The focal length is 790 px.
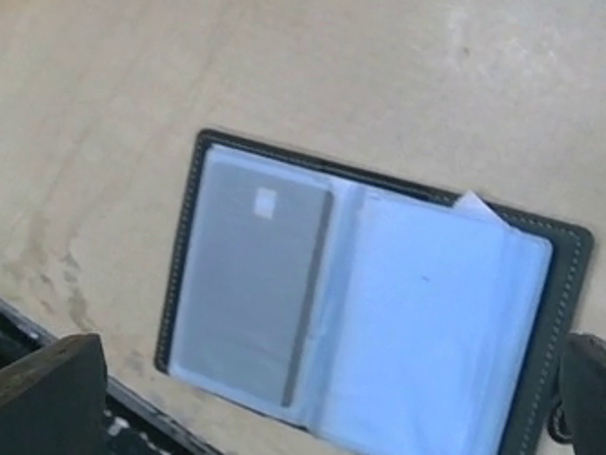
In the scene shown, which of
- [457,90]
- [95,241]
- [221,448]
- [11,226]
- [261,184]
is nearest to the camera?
[457,90]

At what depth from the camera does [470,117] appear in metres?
0.269

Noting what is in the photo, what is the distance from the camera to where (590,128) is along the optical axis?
25.0 centimetres

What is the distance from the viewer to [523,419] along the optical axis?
0.260m

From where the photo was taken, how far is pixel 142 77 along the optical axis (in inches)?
13.28

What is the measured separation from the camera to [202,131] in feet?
1.043

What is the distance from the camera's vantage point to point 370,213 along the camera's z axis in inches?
11.08

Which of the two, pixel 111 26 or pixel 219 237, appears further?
pixel 111 26

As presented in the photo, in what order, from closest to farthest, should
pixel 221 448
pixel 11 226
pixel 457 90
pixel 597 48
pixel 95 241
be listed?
pixel 597 48 → pixel 457 90 → pixel 221 448 → pixel 95 241 → pixel 11 226

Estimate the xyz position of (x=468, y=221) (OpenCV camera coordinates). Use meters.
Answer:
(0.056, -0.002, 0.265)

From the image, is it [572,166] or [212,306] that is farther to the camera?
[212,306]

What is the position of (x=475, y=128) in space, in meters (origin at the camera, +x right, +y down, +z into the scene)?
(0.059, -0.034, 0.268)

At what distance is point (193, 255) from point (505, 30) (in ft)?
0.482

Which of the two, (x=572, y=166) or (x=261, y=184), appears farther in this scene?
(x=261, y=184)

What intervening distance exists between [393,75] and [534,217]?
0.071 meters

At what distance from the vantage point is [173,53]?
1.078 feet

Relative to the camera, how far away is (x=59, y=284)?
369 mm

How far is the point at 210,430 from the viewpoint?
333 mm

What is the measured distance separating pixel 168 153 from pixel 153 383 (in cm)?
9.9

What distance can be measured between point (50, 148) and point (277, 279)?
136mm

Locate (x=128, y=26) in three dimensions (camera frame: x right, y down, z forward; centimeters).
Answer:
(-7.4, -8.6, 33.9)

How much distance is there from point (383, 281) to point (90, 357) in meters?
0.153
